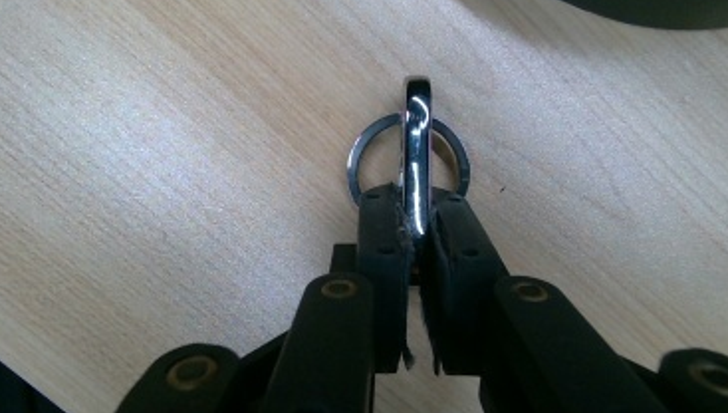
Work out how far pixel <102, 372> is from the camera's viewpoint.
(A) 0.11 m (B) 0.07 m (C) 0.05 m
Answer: (A)
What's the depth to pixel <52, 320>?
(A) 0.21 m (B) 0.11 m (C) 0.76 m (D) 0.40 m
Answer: (B)
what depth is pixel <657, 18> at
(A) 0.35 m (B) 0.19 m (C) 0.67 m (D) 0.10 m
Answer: (D)
